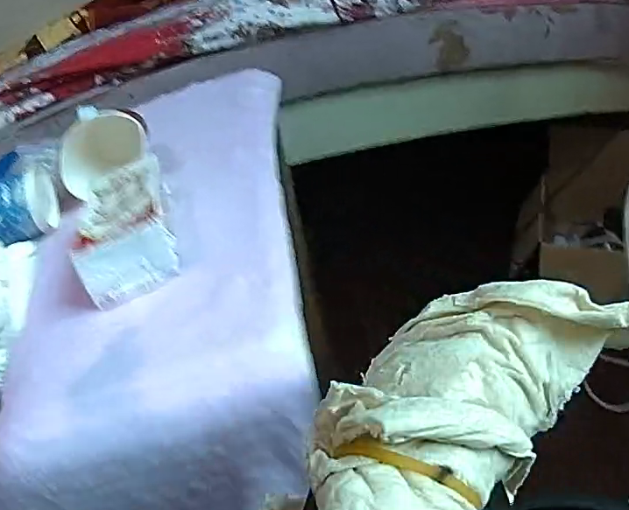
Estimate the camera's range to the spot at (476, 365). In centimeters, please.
I'd estimate 10.6 cm.

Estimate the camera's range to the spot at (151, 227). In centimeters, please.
I'd estimate 26.4 cm.

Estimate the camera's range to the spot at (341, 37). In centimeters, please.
I'd estimate 71.1 cm.

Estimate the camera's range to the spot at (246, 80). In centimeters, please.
I'd estimate 60.1 cm.

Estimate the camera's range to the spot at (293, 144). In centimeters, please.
I'd estimate 80.5 cm.

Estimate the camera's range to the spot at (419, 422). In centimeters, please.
I'd estimate 9.3 cm.

